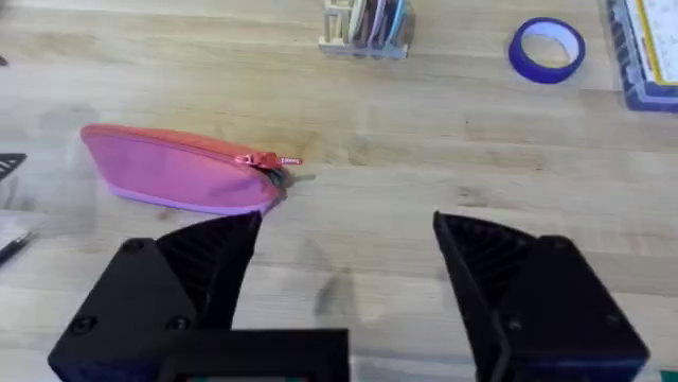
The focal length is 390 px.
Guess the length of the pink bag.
around 22.0 centimetres
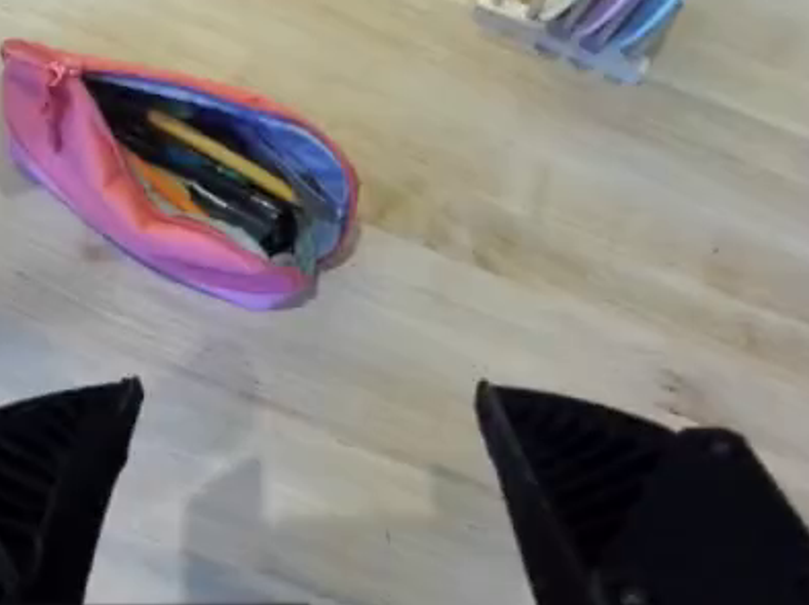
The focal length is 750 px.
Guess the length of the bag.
around 21.8 centimetres
